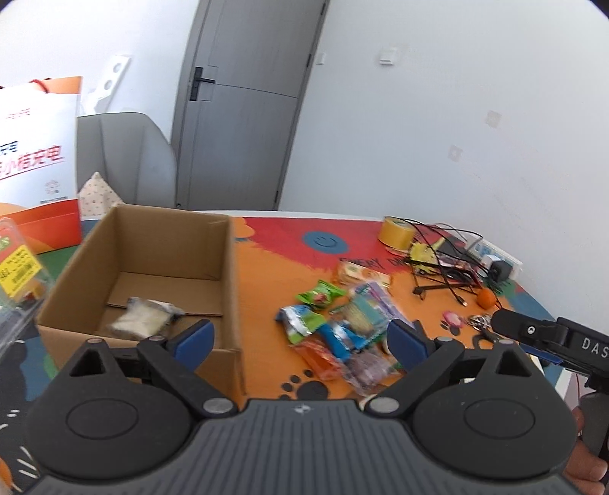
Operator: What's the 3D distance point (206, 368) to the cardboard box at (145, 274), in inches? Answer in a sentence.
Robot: The segment joining point (206, 368) and the cardboard box at (145, 274) has a length of 8.8 in.
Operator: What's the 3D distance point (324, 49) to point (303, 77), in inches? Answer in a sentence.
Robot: The segment joining point (324, 49) and point (303, 77) has a length of 10.5 in.
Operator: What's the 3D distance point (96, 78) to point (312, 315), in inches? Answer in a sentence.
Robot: The segment joining point (96, 78) and point (312, 315) has a length of 75.1 in.
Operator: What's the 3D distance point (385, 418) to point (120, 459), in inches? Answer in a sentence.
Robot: The segment joining point (385, 418) and point (120, 459) has a length of 2.3 in.
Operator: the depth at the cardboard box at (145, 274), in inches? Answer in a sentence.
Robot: The z-distance from the camera to the cardboard box at (145, 274) is 13.2 in.
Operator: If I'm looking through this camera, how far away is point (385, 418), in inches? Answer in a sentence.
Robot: Along the camera's viewing axis, point (385, 418) is 2.2 in out.
